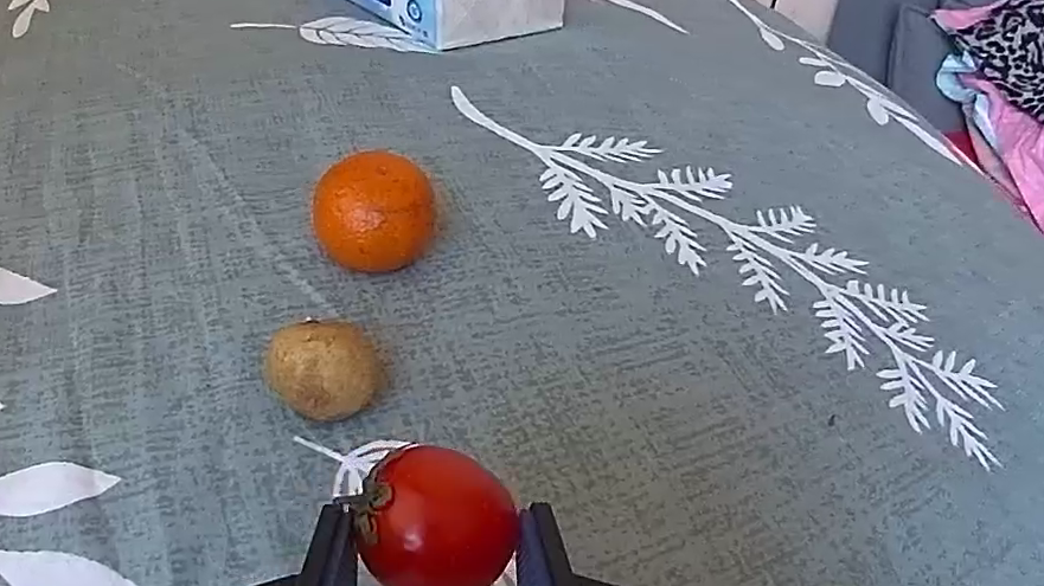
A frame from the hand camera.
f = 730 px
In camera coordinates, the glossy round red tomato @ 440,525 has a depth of 0.112 metres.
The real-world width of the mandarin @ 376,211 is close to 0.039 metres.
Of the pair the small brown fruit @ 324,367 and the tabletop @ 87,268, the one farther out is the tabletop.
